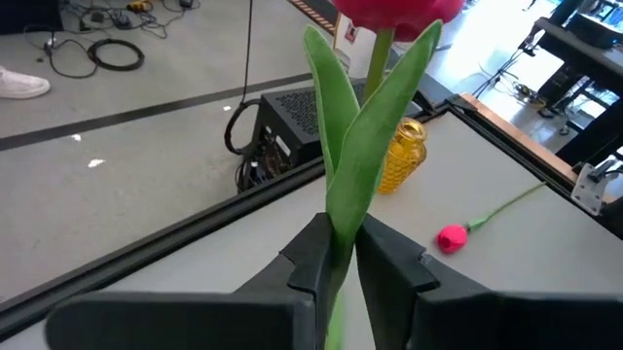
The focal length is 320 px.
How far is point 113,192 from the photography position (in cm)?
125.5

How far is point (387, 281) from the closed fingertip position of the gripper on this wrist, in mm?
35

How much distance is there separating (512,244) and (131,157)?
145.3 centimetres

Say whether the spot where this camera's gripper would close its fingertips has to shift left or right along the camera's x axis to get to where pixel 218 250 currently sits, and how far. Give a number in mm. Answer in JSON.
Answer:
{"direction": "left", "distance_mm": 106}

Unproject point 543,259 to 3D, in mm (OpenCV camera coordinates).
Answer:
(336, 119, 457)

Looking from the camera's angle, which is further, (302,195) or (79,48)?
(79,48)

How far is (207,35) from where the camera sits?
7.436ft

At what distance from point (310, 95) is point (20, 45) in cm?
167.8

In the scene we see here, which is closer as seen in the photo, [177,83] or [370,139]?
[370,139]

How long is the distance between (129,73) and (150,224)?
3.336ft

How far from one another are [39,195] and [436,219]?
1392 millimetres

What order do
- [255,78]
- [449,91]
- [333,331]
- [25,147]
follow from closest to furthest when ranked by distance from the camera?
[333,331] < [25,147] < [255,78] < [449,91]

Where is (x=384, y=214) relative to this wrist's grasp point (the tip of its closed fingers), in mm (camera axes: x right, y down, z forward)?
(85, 30, 314)

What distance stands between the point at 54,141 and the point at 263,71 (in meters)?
1.28

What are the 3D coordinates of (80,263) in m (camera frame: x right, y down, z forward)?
(-0.789, 0.290, 1.053)

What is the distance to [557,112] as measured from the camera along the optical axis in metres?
3.23

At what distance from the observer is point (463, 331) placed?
44 mm

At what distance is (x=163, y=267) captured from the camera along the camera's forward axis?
28.9 centimetres

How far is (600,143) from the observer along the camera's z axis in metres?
0.94

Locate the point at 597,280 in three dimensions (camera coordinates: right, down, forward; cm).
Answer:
(41.8, 15.1, 46.1)

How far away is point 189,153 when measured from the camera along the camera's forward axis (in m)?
1.51

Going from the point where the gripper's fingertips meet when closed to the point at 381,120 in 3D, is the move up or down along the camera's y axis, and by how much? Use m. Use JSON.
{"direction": "up", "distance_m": 0.036}

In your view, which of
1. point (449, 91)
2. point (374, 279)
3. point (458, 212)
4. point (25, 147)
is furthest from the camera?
point (449, 91)

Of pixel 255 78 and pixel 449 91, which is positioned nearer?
pixel 255 78

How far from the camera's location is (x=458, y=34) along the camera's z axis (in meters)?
4.04

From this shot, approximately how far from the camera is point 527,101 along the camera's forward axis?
3298mm

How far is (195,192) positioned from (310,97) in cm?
67.6
